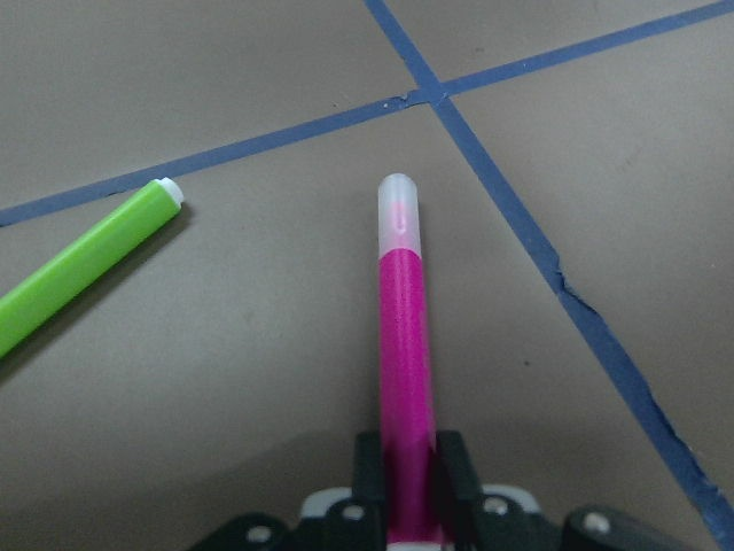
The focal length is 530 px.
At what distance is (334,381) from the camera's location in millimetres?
176

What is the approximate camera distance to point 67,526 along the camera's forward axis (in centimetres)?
15.7

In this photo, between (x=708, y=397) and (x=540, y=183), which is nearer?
(x=708, y=397)

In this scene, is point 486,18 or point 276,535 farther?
point 486,18

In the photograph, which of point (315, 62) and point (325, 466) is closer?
point (325, 466)

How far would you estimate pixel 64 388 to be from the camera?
18.0cm

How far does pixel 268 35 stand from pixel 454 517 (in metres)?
0.25

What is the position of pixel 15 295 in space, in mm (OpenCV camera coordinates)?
(-125, 8, 184)

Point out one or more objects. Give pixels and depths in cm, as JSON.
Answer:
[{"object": "pink pen", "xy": [405, 334], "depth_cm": 16.8}]

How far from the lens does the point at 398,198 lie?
20.2cm

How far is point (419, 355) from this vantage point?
16.5 cm

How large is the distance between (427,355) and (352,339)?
0.094 feet

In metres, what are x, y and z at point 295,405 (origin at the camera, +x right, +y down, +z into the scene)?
(-0.026, 0.044, 0.172)

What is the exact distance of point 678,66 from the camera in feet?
0.82

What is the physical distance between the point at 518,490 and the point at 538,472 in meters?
0.01

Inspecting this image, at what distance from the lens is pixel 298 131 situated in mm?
241

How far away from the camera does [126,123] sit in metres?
0.25

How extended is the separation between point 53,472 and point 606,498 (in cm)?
16.8
